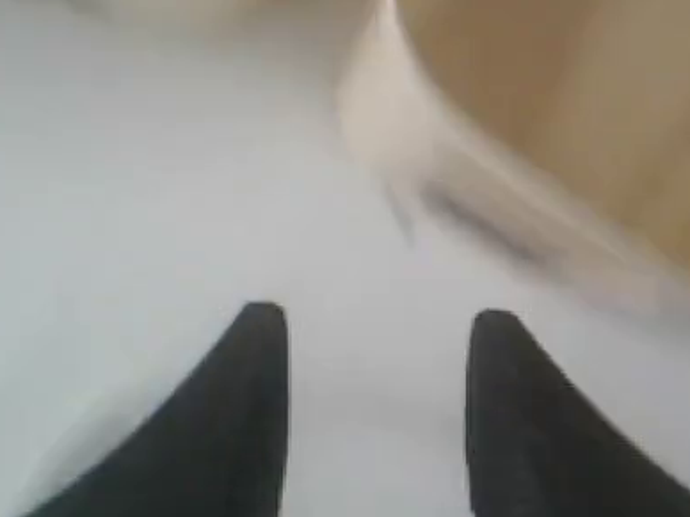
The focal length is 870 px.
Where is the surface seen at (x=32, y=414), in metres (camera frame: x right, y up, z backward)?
(-0.110, -0.054, -0.327)

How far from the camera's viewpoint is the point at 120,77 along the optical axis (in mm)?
357

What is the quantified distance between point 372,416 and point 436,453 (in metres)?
0.028

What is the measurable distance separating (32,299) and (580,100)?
0.239 metres

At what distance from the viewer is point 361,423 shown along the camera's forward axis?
342mm

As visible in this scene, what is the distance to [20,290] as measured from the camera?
335 millimetres

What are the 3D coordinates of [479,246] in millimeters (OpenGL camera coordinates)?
(56, 5, -362)

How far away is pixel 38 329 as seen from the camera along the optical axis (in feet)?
1.092

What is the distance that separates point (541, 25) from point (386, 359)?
16.6cm

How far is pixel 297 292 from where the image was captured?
34.7cm

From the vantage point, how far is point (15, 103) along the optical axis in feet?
1.148

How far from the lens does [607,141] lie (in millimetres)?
378

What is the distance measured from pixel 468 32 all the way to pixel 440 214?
0.085m

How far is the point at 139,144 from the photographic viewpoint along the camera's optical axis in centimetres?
35.2

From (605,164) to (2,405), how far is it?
0.841 feet

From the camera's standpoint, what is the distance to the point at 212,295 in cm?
34.3

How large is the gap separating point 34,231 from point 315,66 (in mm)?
129

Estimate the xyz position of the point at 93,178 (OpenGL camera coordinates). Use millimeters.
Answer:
(-97, 31, -347)
